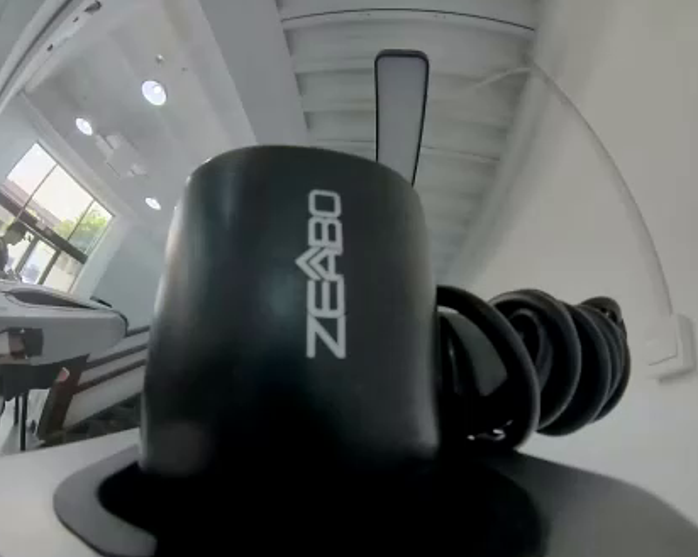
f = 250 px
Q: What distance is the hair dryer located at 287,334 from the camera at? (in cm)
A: about 7.8 centimetres
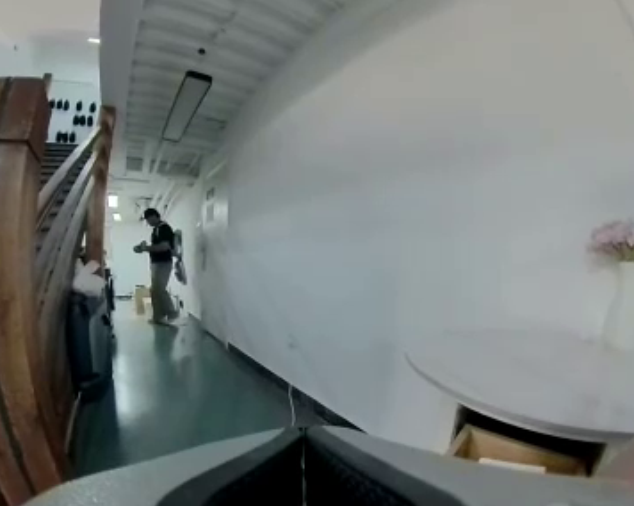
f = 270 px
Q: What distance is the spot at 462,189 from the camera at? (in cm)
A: about 93.4 centimetres
